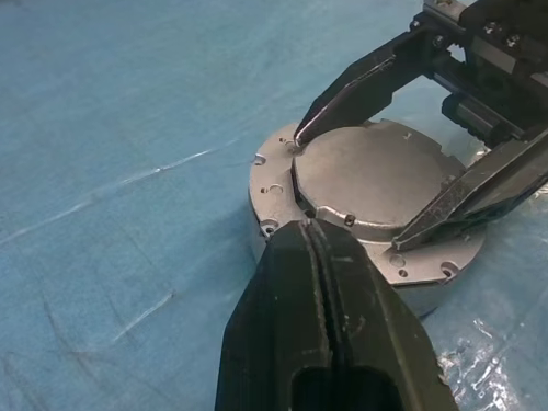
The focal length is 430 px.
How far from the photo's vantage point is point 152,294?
0.18m

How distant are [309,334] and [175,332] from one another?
0.385ft

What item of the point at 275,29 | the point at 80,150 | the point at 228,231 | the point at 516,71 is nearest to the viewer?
the point at 516,71

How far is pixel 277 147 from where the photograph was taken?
182 mm

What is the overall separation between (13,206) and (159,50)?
16.0 centimetres

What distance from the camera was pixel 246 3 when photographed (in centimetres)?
36.6

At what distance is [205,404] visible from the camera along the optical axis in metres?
0.15

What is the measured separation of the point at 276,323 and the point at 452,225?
10.2 cm

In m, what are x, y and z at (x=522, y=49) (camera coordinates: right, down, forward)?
(0.085, -0.054, 0.149)

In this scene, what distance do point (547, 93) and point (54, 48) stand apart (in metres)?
0.31

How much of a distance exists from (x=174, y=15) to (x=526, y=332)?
326 mm

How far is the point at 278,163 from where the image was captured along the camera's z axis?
17.6cm

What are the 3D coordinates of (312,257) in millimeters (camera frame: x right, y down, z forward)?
(7, 10, 80)

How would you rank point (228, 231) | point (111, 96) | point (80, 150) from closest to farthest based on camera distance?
point (228, 231) < point (80, 150) < point (111, 96)

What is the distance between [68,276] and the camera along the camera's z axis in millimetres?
183

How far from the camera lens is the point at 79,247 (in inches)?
7.59

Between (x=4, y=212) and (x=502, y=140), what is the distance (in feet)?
0.73

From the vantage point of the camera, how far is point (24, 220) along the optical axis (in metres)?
0.20

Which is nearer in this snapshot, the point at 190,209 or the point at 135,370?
the point at 135,370

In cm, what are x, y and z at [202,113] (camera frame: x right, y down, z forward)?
(-4.4, -5.6, 26.2)

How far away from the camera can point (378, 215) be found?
15.4cm

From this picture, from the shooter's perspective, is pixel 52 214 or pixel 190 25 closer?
pixel 52 214
